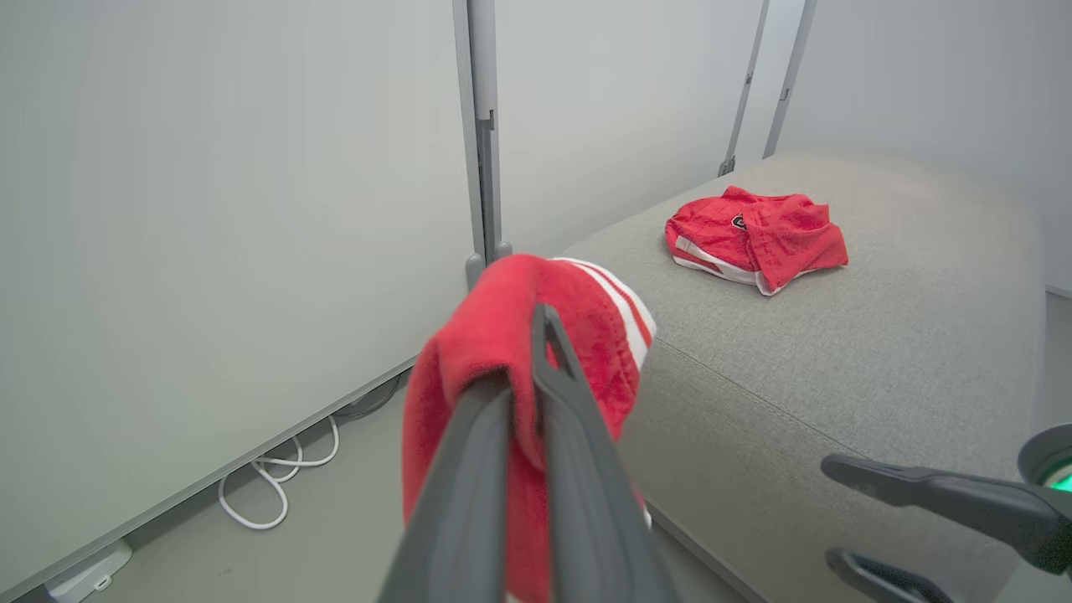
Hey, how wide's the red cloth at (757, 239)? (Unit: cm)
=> 17.9cm
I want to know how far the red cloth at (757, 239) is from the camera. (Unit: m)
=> 0.456m
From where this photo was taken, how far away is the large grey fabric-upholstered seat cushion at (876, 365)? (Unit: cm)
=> 37.4cm
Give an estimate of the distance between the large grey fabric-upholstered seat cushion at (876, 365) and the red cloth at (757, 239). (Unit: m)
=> 0.167m
